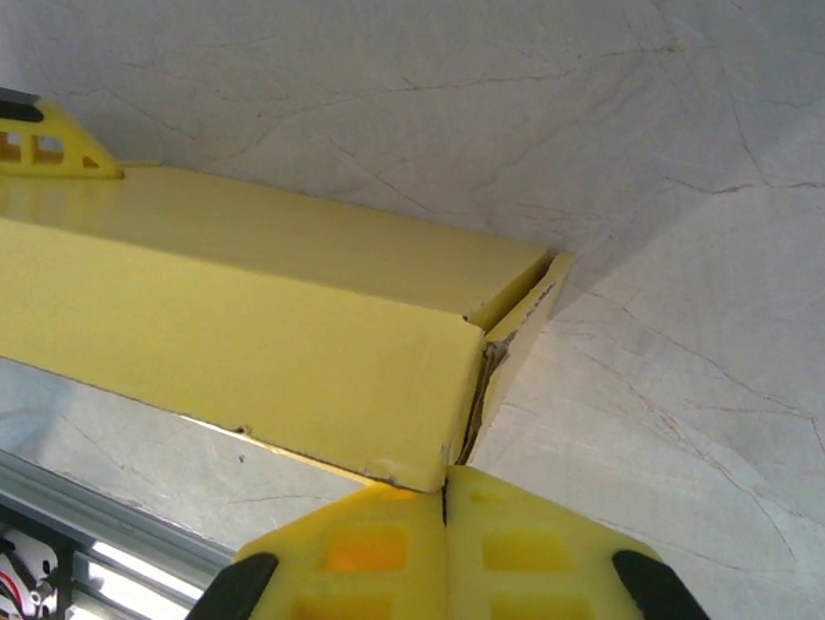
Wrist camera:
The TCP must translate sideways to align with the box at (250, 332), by 36 millimetres left.
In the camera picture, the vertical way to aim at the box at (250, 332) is up.
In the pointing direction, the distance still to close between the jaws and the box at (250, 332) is 19 millimetres.
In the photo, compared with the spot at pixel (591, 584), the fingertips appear higher.
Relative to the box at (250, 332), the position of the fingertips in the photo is lower.
